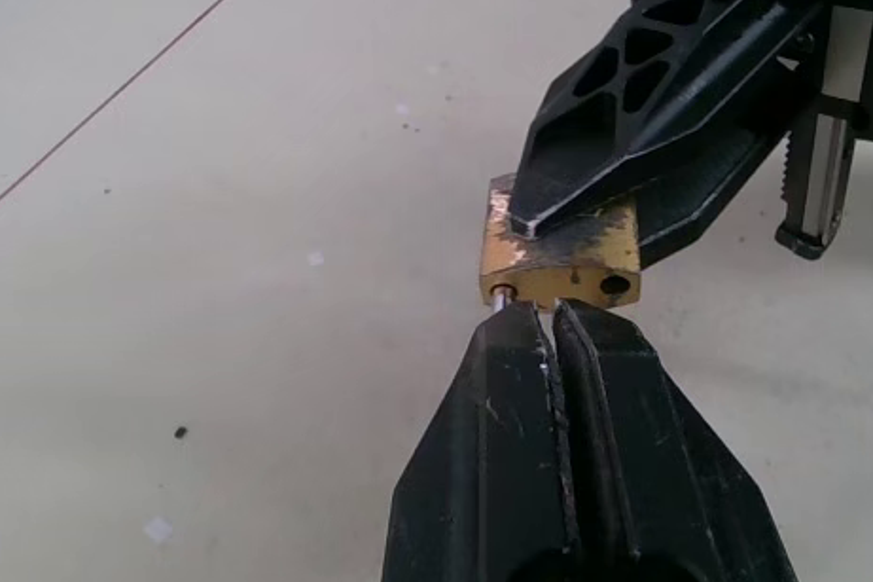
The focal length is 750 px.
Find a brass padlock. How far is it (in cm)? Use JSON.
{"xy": [553, 256], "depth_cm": 11.3}
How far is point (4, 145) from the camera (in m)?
0.24
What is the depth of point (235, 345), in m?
0.20
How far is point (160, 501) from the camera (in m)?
0.17
